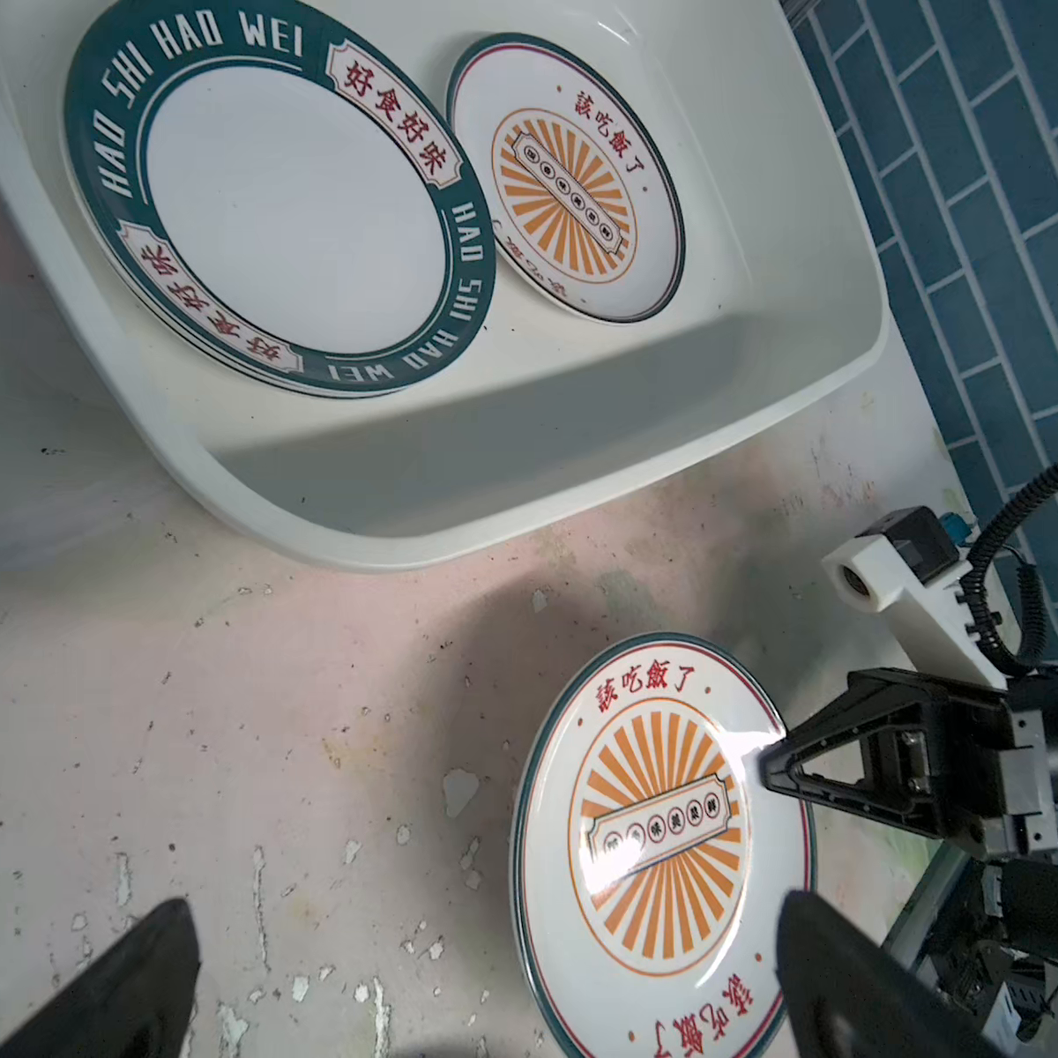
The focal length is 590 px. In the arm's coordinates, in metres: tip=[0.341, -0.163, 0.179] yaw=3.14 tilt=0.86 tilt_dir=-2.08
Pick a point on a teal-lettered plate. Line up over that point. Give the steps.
Teal-lettered plate: pixel (284, 191)
Going straight down, the gripper lands at: (283, 805)
Gap right in the picture ≈ -0.025 m
Gap up in the picture ≈ 0.242 m
Picture right, in the arm's axes = (cos(yaw), sin(yaw)) = (cos(3.14), sin(3.14)) = (-1.000, 0.002)
Picture up, in the arm's axes = (-sin(yaw), cos(yaw)) = (-0.002, -1.000)
Move = gap right × picture right + gap up × picture up = -0.025 × (-1.000, 0.002) + 0.242 × (-0.002, -1.000) = (0.025, -0.242) m
Goal = tip + move = (0.341, -0.163) + (0.025, -0.242) = (0.366, -0.405) m
Distance to move = √(0.025² + (-0.242)²) = 0.243 m
Lined up before moving (within 0.02 m)? 0.243 ≥ 0.02, so no
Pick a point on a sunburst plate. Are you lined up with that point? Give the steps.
Sunburst plate: pixel (562, 179)
Going straight down, the gripper lands at: (283, 805)
Gap right in the picture ≈ 0.130 m
Gap up in the picture ≈ 0.328 m
Picture right, in the arm's axes = (cos(yaw), sin(yaw)) = (cos(3.14), sin(3.14)) = (-1.000, 0.002)
Picture up, in the arm's axes = (-sin(yaw), cos(yaw)) = (-0.002, -1.000)
Move = gap right × picture right + gap up × picture up = 0.130 × (-1.000, 0.002) + 0.328 × (-0.002, -1.000) = (-0.131, -0.328) m
Goal = tip + move = (0.341, -0.163) + (-0.131, -0.328) = (0.210, -0.491) m
Distance to move = √((-0.131)² + (-0.328)²) = 0.353 m
Lined up (within 0.02 m)? 0.353 ≥ 0.02, so no
